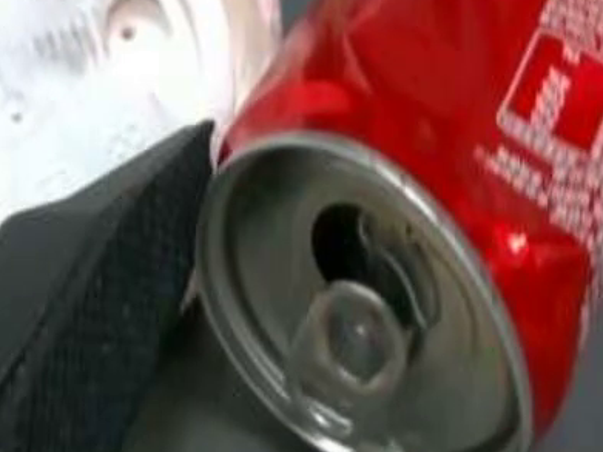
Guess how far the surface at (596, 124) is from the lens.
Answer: 10.6 cm
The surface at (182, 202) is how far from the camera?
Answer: 11.7 cm
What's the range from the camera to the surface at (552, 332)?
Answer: 9.7 cm
